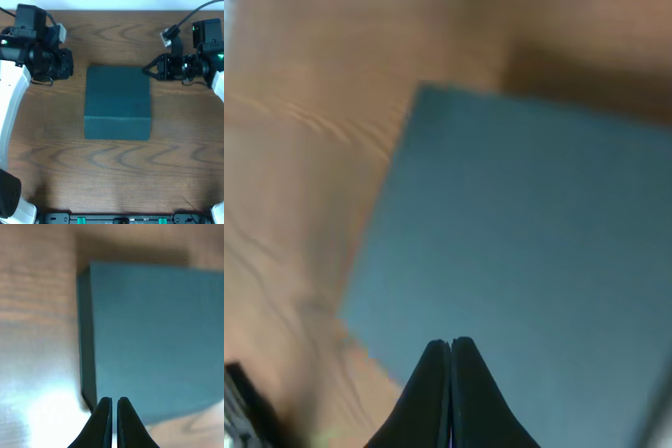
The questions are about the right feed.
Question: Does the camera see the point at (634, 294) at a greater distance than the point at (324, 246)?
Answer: no

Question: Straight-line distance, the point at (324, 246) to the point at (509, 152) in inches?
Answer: 13.2

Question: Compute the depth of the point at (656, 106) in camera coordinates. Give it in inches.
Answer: 9.9

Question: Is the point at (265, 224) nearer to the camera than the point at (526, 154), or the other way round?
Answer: point at (526, 154)

